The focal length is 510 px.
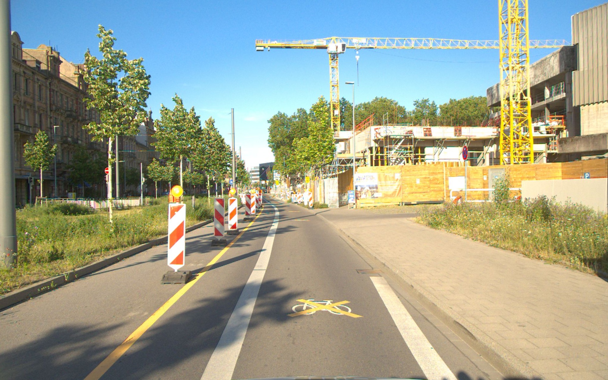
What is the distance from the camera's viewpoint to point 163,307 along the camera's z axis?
698cm

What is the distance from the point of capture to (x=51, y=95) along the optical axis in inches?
2736

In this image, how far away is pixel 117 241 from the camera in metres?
13.0

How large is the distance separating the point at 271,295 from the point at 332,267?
3066 millimetres

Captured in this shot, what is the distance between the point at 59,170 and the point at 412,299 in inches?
2840

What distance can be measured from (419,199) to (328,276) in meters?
27.9

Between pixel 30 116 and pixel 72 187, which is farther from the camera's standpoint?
pixel 72 187

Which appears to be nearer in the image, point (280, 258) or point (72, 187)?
point (280, 258)

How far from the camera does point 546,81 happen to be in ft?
202

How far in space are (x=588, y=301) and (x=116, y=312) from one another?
5944mm

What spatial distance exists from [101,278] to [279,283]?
3.17m

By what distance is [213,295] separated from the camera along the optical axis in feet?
25.7

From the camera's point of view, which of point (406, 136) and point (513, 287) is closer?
point (513, 287)

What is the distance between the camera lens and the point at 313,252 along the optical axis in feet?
42.3

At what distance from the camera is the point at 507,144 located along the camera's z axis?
171 ft

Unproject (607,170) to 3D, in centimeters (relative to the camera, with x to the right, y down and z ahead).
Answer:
(1947, -101, 3330)

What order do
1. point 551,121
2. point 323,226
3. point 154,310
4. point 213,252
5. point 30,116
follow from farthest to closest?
1. point 30,116
2. point 551,121
3. point 323,226
4. point 213,252
5. point 154,310

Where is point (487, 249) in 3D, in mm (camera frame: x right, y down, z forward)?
(4085, 1355, 11685)

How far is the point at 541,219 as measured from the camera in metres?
13.9

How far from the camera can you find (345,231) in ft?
58.5

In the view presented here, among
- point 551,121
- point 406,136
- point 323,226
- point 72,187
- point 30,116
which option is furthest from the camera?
point 72,187

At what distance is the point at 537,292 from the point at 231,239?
35.4ft

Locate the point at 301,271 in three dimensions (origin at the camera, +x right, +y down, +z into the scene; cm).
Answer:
(-15, 157, 1001)
